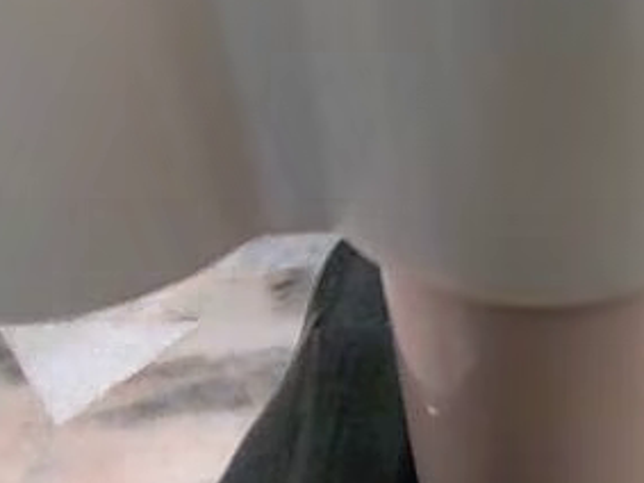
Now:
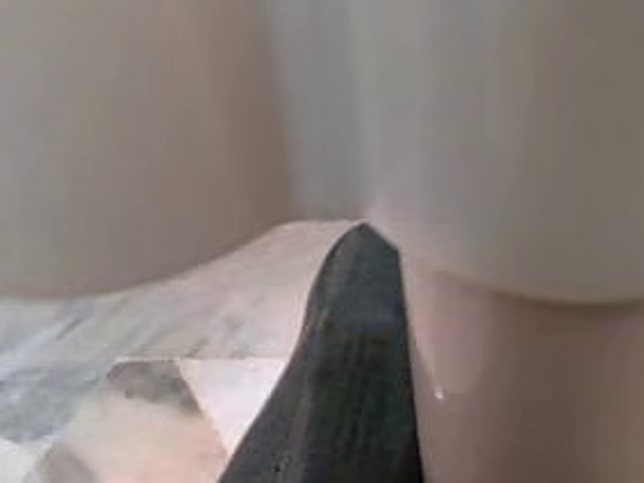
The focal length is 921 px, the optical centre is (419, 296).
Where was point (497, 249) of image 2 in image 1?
moved
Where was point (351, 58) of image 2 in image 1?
moved
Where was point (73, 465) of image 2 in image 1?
out of view
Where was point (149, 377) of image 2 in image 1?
out of view
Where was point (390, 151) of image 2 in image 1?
moved
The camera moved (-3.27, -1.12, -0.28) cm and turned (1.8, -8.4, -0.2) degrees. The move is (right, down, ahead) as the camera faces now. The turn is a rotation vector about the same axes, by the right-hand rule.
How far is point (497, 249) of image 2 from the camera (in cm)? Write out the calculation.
In image 1: it moved, so can't triangulate
Depth ≈ 6.2 cm
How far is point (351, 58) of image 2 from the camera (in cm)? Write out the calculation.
In image 1: it moved, so can't triangulate
Depth ≈ 5.8 cm
